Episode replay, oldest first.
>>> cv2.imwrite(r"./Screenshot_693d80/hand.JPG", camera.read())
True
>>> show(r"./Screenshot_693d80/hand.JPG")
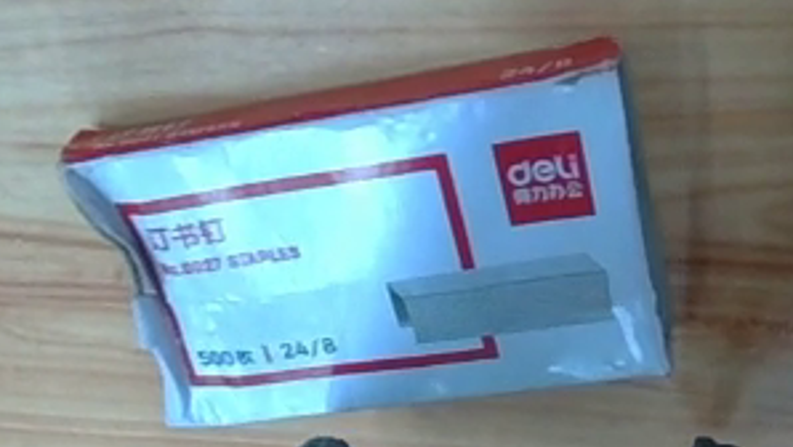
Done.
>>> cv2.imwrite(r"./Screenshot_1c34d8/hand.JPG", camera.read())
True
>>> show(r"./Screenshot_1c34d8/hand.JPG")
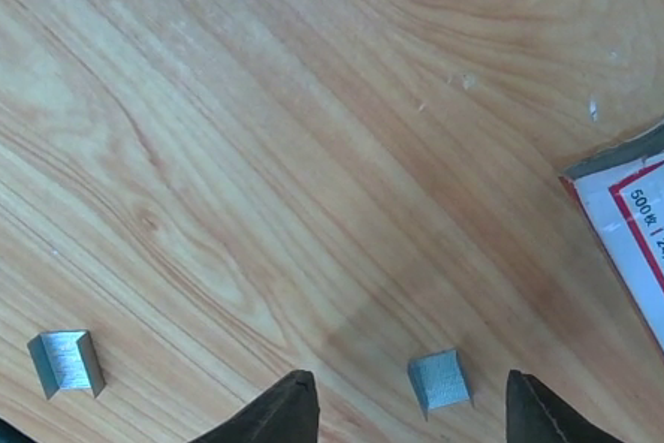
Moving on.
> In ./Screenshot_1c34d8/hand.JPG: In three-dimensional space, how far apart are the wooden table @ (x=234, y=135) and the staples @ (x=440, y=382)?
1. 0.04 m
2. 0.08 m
2.
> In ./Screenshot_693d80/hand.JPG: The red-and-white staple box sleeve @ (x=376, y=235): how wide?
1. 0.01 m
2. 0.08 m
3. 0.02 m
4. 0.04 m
4.
